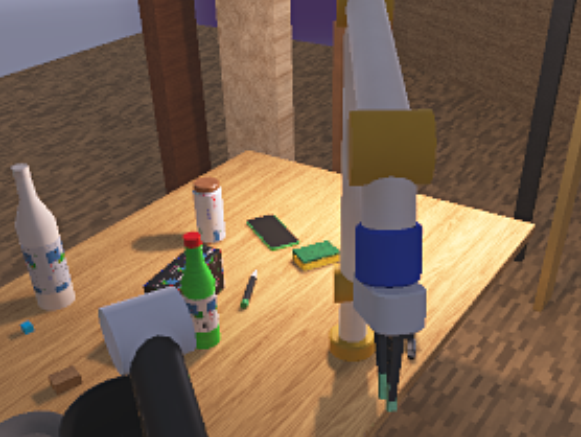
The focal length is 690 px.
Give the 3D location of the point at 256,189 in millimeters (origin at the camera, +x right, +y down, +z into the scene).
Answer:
(-93, -75, 1908)

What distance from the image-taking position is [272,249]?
63.54 inches

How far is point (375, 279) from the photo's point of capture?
641mm

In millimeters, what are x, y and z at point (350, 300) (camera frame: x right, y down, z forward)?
(105, 144, 1201)

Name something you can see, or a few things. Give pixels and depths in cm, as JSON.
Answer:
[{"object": "bottle", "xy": [199, 293], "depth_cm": 124.1}, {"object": "jar", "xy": [210, 210], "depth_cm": 160.8}]

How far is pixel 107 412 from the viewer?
1.077m

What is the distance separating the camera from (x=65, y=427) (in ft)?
3.250

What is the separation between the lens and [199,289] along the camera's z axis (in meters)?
1.237

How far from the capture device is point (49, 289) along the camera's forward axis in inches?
55.32

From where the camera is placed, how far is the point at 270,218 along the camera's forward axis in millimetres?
1741

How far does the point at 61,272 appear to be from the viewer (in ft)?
4.621
